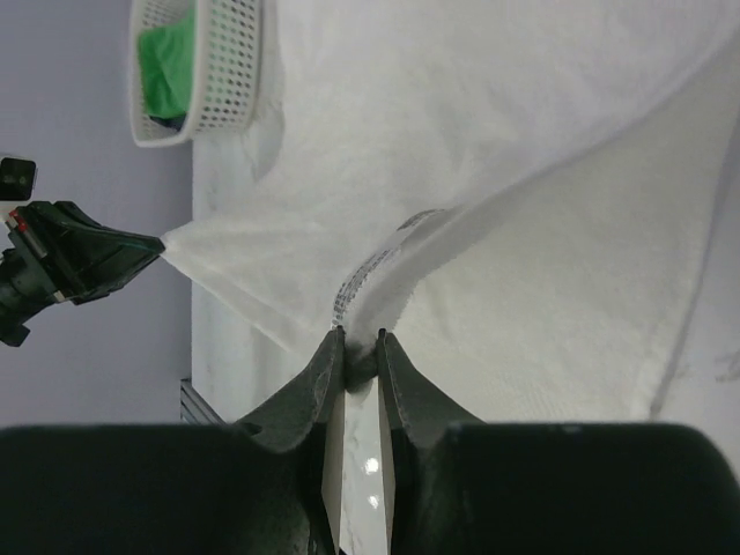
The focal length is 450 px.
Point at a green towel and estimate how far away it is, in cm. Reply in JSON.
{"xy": [165, 46], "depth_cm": 69.9}
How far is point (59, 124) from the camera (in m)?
0.711
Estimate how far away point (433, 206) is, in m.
0.346
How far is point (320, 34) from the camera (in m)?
0.456
